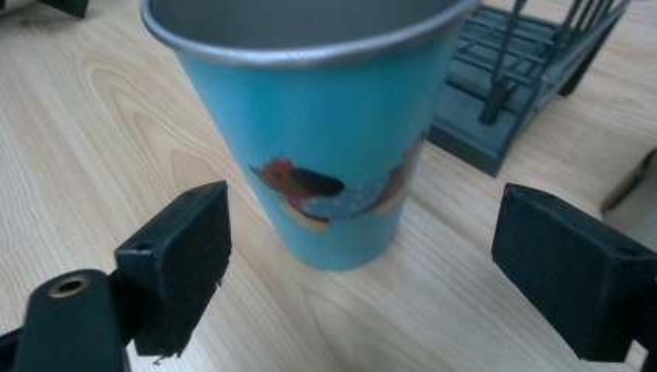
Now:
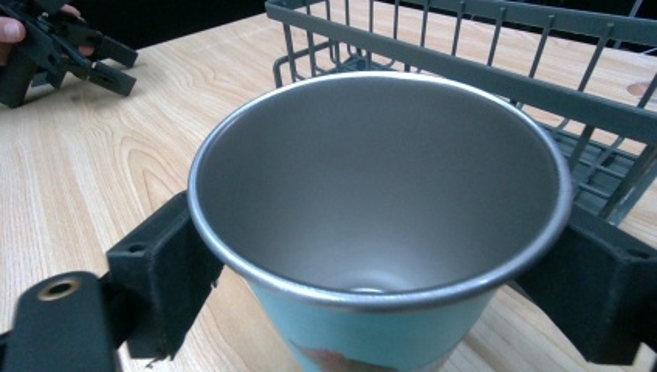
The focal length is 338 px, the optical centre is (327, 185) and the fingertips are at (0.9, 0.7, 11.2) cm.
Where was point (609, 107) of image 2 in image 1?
out of view
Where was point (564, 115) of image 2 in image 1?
out of view
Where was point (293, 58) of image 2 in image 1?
out of view
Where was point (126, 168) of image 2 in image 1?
[91, 86]
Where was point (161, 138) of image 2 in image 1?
[125, 57]
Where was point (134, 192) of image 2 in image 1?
[103, 108]
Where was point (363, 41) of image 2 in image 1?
out of view
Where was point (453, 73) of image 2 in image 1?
out of view
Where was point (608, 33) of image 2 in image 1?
out of view
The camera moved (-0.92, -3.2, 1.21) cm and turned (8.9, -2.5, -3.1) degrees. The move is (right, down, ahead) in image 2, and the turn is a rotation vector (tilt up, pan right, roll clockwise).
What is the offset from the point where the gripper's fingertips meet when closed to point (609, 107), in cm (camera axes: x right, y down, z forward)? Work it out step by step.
Match in image 1: out of view, so can't triangulate
Depth by eye ≈ 10.3 cm
Right of the camera = (x - centre x) * depth / focal length = (609 - 327) * 10.3 / 338 = 8.6 cm
Down from the camera = (y - centre y) * depth / focal length = (107 - 185) * 10.3 / 338 = -2.4 cm
Offset = (right, down, depth) - fingertips = (8.6, -2.4, 10.3) - (0.9, 0.7, 11.2) = (7.7, -3.1, -0.9) cm
Between the fingers? no
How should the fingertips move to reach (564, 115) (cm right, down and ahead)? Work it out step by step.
Match in image 1: out of view, so can't triangulate
Depth by eye ≈ 11.5 cm
Right of the camera = (x - centre x) * depth / focal length = (564 - 327) * 11.5 / 338 = 8.1 cm
Down from the camera = (y - centre y) * depth / focal length = (115 - 185) * 11.5 / 338 = -2.4 cm
Offset = (right, down, depth) - fingertips = (8.1, -2.4, 11.5) - (0.9, 0.7, 11.2) = (7.2, -3.1, 0.3) cm
Between the fingers? no
